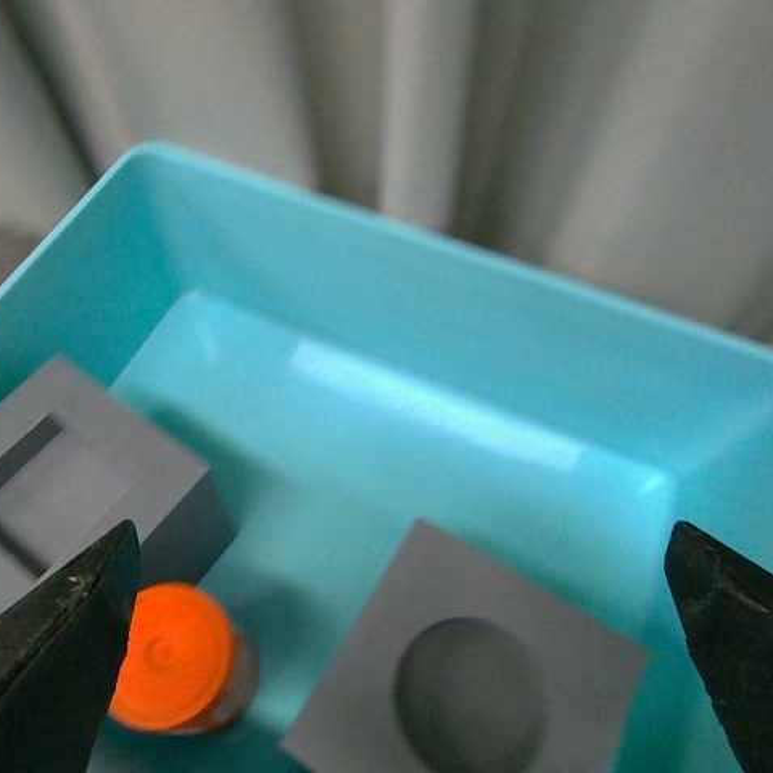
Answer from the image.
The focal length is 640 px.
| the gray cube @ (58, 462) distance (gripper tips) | 20 cm. |
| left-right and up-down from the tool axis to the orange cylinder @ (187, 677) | Left by 6 cm and down by 11 cm. |
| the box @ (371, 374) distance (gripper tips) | 26 cm. |
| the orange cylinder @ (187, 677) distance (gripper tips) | 14 cm. |
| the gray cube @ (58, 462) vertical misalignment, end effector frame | Down by 9 cm. |
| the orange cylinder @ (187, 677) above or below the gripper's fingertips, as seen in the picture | Below. |
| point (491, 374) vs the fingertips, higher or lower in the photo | Higher. |
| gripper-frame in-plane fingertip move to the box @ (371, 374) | Right by 1 cm and down by 10 cm. |
